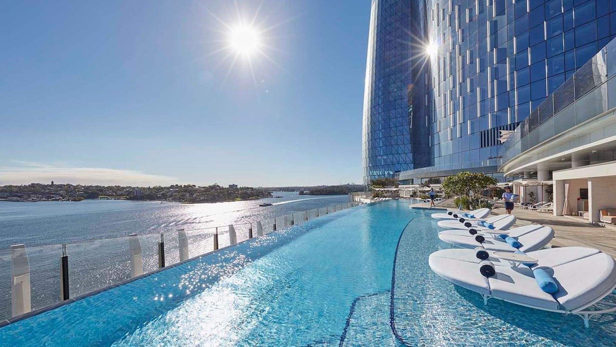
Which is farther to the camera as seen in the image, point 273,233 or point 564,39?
point 564,39

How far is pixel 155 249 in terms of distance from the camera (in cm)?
654

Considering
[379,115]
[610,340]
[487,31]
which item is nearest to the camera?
[610,340]

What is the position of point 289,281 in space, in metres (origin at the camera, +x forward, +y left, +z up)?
(5.33, 0.37, -2.24)

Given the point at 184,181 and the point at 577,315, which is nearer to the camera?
the point at 577,315

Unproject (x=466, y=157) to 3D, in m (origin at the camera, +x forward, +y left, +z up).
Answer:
(30.97, -18.95, 1.91)

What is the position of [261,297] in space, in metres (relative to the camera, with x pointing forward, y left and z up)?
(4.66, 0.84, -2.23)

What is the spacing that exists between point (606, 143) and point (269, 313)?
395 inches

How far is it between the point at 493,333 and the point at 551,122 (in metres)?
9.97

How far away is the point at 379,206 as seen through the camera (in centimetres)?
2161

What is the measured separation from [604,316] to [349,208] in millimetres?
17860

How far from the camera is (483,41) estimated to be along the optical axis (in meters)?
29.7

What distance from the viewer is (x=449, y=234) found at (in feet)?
24.4

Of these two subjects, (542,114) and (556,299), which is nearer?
(556,299)

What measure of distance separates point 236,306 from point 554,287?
4.61 meters

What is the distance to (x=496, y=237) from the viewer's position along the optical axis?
6902 millimetres

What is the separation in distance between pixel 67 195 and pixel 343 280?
93.8m

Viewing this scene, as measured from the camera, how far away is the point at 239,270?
616 centimetres

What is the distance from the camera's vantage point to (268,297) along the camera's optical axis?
15.2ft

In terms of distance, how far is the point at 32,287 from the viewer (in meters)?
4.33

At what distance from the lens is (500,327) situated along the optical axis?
3428 millimetres

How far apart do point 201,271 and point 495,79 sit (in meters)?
33.9

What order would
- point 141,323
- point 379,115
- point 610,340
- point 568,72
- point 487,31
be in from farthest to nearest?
1. point 379,115
2. point 487,31
3. point 568,72
4. point 141,323
5. point 610,340
